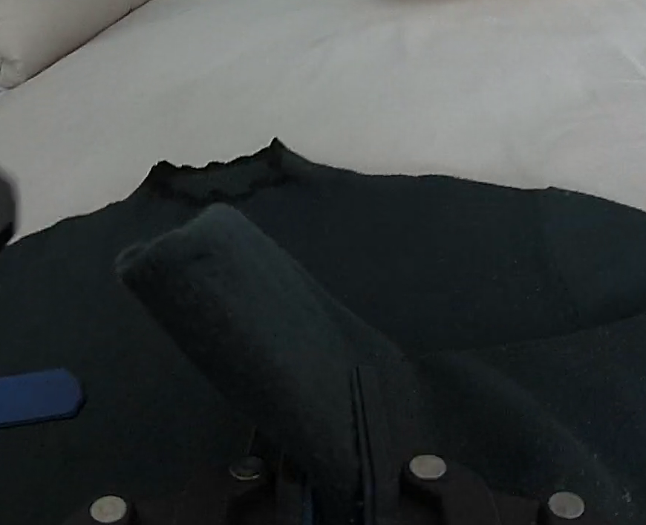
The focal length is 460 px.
Q1. Which is nearer to the camera, would you say: pixel (x=78, y=321) or pixel (x=432, y=330)?
A1. Pixel (x=432, y=330) is closer.

Q2. Estimate the distance from the camera to pixel (x=211, y=139).
A2. 0.382 m, roughly.

Q3. Find which of the bed at (x=480, y=82) and pixel (x=56, y=21) lies farther from the camera.
A3. Pixel (x=56, y=21) is the more distant one.

Q4. How far back from pixel (x=38, y=351) is pixel (x=262, y=194) along the optical axis?
A4. 0.065 m.

Q5. Quick one: depth of pixel (x=219, y=408)?
A5. 0.186 m, roughly.

Q6. Pixel (x=38, y=351) is how far from the bed at (x=480, y=82)?
A6. Looks like 0.384 m.

Q7. What distance is there between pixel (x=211, y=139) and pixel (x=219, y=408)?
A7. My estimate is 0.263 m.

